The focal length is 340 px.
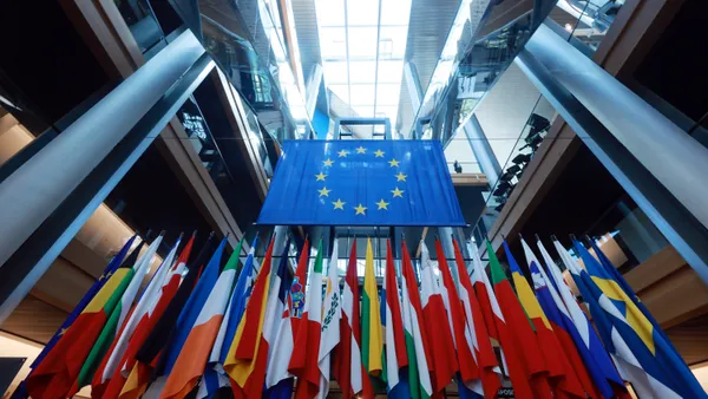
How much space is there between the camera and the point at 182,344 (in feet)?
12.1

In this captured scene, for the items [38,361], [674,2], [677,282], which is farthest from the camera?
[677,282]

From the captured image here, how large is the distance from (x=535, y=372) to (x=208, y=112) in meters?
9.43

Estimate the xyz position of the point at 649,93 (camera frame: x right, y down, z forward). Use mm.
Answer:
(4506, -1610, 5125)

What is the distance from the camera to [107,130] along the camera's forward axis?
4.65m

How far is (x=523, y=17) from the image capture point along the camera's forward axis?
6.00 metres

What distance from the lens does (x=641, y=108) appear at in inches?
173

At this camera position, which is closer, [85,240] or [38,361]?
[38,361]

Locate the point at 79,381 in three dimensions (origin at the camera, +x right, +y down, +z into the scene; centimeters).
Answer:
(-278, 185, 341)

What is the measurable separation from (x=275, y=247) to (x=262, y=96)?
169 inches

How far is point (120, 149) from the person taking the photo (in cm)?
533

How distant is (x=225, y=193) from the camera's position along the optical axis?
941 centimetres

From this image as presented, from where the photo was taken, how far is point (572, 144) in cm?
648

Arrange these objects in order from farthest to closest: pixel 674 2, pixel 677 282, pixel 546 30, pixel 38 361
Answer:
pixel 546 30, pixel 677 282, pixel 674 2, pixel 38 361

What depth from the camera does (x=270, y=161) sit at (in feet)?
36.7

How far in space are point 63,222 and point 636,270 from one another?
922cm

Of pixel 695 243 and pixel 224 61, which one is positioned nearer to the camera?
pixel 695 243

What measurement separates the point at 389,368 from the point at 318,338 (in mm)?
837

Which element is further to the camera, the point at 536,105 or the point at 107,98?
the point at 536,105

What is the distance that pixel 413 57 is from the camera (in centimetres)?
1942

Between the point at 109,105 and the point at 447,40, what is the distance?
8.37m

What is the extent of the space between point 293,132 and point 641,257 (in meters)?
8.62

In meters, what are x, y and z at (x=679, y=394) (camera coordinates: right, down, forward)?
(3.03, 1.82, 3.14)
